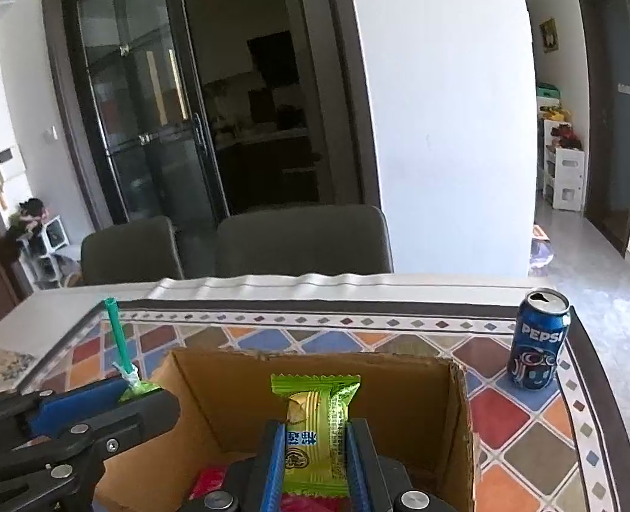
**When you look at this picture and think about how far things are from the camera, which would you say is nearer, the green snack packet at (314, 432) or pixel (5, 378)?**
The green snack packet at (314, 432).

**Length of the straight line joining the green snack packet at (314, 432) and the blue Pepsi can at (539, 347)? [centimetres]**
33.3 centimetres.

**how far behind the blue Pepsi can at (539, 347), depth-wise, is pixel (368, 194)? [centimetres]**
104.9 centimetres.

